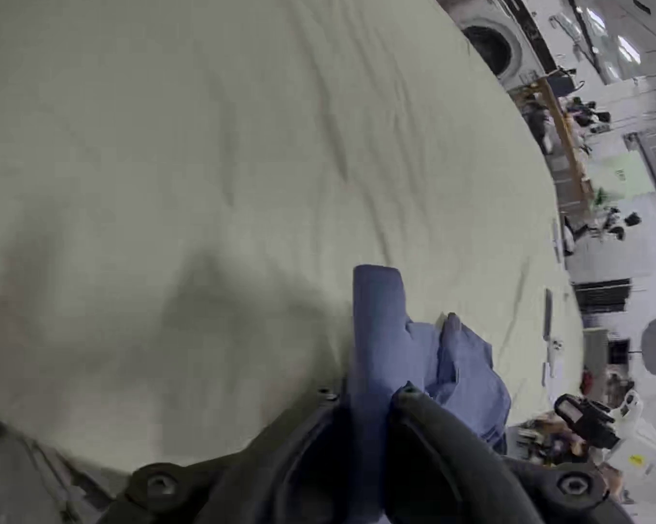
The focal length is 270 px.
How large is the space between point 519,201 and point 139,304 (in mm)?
824

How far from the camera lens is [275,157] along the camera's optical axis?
0.216 m

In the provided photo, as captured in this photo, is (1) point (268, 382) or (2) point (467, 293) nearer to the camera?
(1) point (268, 382)

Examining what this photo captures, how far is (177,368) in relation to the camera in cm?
15.9

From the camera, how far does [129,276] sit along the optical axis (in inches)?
5.75

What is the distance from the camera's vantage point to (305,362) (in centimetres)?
21.7

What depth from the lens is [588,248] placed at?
324.2 centimetres

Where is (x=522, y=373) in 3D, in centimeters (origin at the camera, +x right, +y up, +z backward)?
(46.2, -28.1, -51.9)

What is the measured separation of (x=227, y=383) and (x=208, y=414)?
2.8 centimetres

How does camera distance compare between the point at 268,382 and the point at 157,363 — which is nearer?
the point at 157,363

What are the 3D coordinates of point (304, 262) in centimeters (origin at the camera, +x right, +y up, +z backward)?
(-1.9, 0.0, -22.6)

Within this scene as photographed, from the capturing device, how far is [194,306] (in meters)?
0.171

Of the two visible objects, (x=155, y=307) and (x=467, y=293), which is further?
(x=467, y=293)

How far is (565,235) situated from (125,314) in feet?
15.509

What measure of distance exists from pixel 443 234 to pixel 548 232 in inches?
32.09

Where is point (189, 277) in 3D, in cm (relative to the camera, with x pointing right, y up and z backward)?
(-9.3, -1.1, -17.1)

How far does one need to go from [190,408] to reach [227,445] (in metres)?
0.042

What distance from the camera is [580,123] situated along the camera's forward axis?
2.647 metres

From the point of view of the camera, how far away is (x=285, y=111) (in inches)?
8.79

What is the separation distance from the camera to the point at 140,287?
0.492ft

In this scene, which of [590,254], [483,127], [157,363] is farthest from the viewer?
[590,254]

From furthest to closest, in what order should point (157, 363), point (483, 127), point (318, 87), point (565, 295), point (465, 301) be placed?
point (565, 295)
point (483, 127)
point (465, 301)
point (318, 87)
point (157, 363)

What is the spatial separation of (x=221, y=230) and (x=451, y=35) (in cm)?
86.3
